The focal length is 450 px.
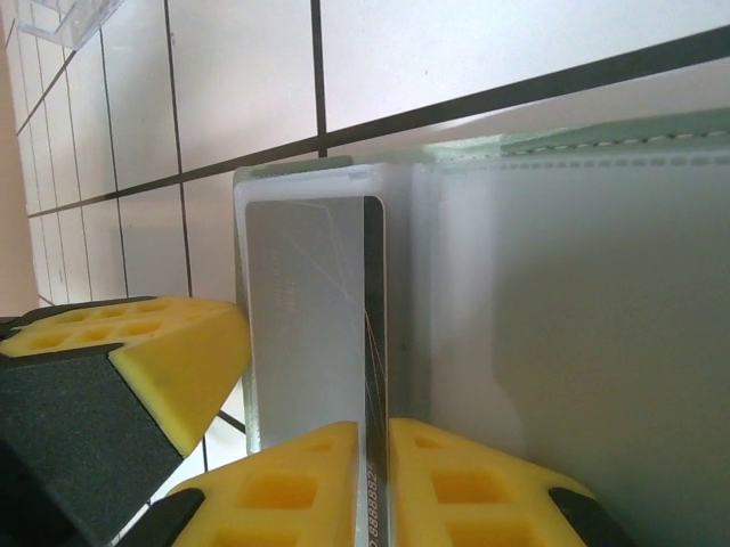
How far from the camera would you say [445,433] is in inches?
3.21

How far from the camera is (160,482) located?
120 millimetres

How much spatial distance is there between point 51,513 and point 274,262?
3.42 inches

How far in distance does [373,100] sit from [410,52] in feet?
0.045

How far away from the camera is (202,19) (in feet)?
0.533

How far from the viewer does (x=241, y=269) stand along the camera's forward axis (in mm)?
139

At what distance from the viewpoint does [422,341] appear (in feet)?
0.304

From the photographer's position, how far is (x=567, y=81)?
7.3 centimetres

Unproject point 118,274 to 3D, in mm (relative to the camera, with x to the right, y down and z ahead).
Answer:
(-156, -3, 283)

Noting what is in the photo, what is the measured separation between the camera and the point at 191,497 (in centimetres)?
6.2

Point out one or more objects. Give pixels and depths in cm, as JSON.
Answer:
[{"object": "grey card", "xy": [306, 308], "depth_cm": 11.1}]

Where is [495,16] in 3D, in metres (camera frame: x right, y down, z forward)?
(0.024, -0.047, 0.080)

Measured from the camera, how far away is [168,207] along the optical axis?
0.679 ft

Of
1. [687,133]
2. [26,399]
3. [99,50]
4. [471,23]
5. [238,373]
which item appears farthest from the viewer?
[99,50]

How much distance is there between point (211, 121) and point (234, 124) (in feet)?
0.058

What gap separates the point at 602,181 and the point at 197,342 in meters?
0.106

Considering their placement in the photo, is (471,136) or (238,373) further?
(238,373)

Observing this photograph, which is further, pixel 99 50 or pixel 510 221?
pixel 99 50
